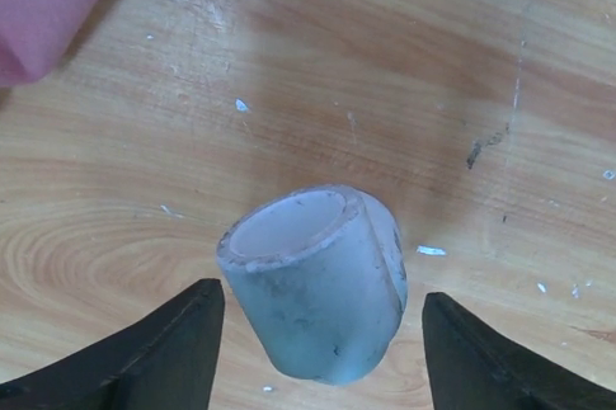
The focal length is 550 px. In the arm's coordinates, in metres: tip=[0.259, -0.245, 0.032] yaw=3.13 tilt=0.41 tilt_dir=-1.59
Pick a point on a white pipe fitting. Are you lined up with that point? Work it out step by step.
White pipe fitting: at (314, 284)
Spot straight below the gripper: (320, 300)
Offset right in the image ≈ -0.001 m
Offset up in the image ≈ 0.023 m
Image right, in the arm's axes = (cos(yaw), sin(yaw)) = (cos(3.13), sin(3.13)) = (-1.000, 0.012)
Image up, in the arm's axes = (-sin(yaw), cos(yaw)) = (-0.012, -1.000)
Move = offset right * image right + offset up * image up = -0.001 * (-1.000, 0.012) + 0.023 * (-0.012, -1.000) = (0.001, -0.023) m
New position = tip + move = (0.259, -0.245) + (0.001, -0.023) = (0.260, -0.268) m
Distance to move = sqrt(0.001^2 + (-0.023)^2) = 0.023 m
Lined up (within 0.02 m)? 0.023 >= 0.02, so no
